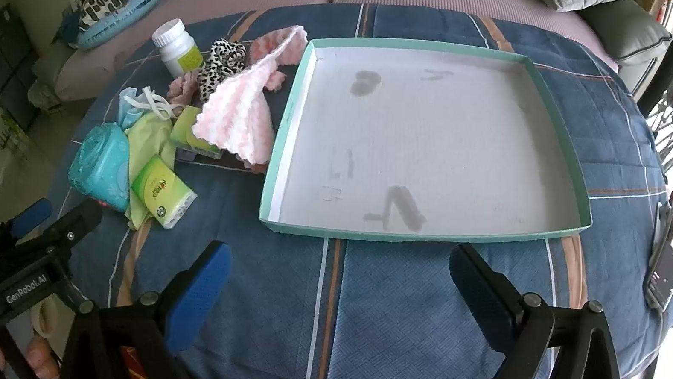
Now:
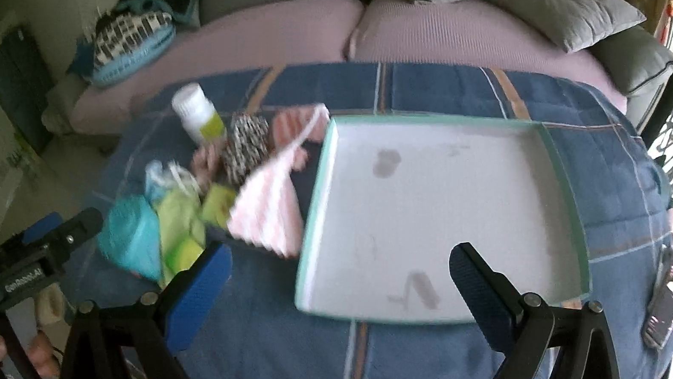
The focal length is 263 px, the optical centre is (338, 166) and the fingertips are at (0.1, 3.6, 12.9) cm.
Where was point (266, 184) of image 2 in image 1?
[236, 93]
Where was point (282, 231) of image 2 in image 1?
[250, 139]
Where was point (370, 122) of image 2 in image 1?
[349, 45]
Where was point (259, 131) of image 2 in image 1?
[235, 53]
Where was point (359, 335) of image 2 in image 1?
[332, 255]
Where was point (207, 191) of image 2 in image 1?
[180, 113]
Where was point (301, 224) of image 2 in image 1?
[272, 137]
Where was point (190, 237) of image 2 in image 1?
[158, 159]
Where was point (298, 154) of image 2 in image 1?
[274, 75]
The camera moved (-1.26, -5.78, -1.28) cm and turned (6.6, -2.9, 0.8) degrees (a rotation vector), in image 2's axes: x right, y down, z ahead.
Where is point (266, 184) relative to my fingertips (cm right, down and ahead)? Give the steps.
Same point in image 1: (236, 93)
Lens distortion: too large to triangulate
Depth: about 24.7 cm
Right of the camera: about -6.9 cm
Down from the camera: about 1.8 cm
From the fingertips = (right, down, depth) - fingertips = (-6.9, 1.8, 24.7) - (0.1, 3.6, 12.9) = (-7.0, -1.8, 11.8) cm
If I closed now, would that point be between the fingertips? no
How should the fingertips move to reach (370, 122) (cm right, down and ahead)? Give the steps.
Same point in image 1: (349, 45)
Lens distortion: too large to triangulate
Depth: about 32.9 cm
Right of the camera = (x - centre x) * depth / focal length = (370 - 338) * 32.9 / 263 = 4.0 cm
Down from the camera = (y - centre y) * depth / focal length = (122 - 166) * 32.9 / 263 = -5.5 cm
From the fingertips = (right, down, depth) - fingertips = (4.0, -5.5, 32.9) - (0.1, 3.6, 12.9) = (3.9, -9.1, 20.0) cm
If I closed now, would that point be between the fingertips? no
